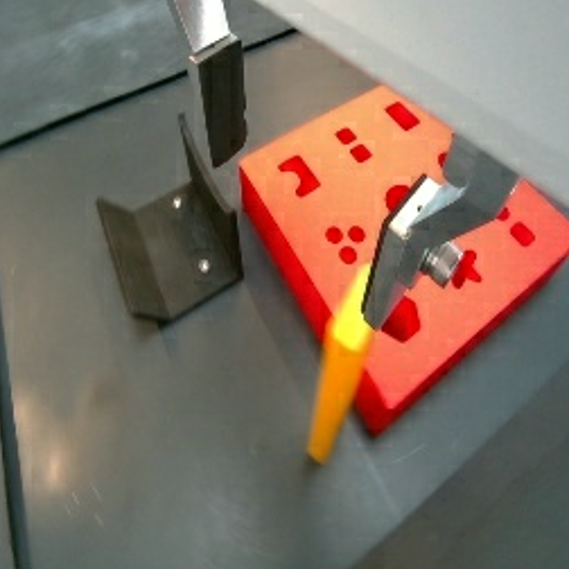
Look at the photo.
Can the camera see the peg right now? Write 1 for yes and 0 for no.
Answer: 1
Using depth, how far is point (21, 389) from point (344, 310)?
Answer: 30.0 cm
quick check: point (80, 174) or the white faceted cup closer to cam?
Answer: The camera can't see the white faceted cup from here.
